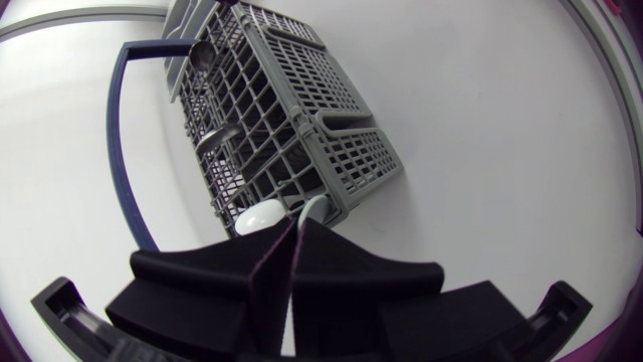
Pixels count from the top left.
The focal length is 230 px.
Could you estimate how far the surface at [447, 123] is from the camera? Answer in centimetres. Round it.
Depth: 18cm.

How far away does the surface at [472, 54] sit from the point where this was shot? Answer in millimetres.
I'd say 146mm.

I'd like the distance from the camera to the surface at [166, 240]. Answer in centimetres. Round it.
55cm.

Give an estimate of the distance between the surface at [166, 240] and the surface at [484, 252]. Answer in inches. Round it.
About 29in.

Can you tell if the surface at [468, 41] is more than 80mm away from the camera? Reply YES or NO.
YES

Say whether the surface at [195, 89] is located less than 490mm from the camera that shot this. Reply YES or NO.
YES

